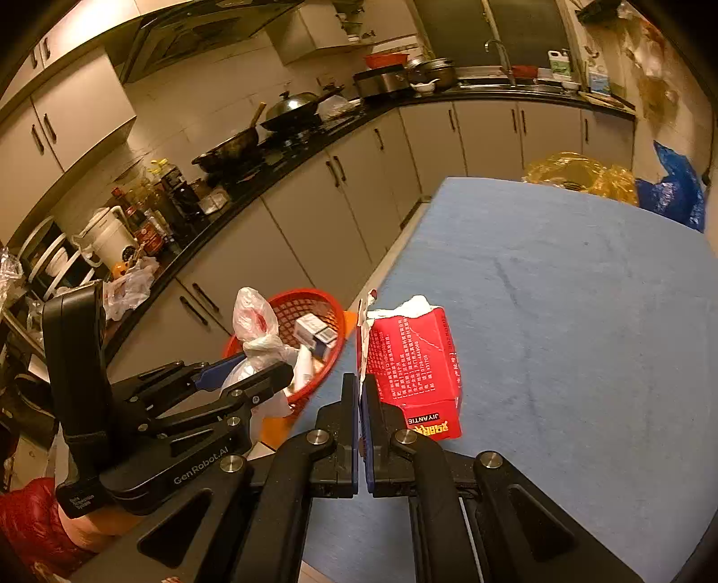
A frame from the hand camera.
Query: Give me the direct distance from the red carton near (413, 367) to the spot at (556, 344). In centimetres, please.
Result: approximately 22.1 centimeters
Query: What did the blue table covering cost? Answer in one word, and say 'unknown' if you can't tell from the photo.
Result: Unknown
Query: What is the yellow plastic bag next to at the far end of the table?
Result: The yellow plastic bag is next to a blue plastic bag.
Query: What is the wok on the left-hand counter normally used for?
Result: A wok is normally used for cooking food, such as stir-frying.
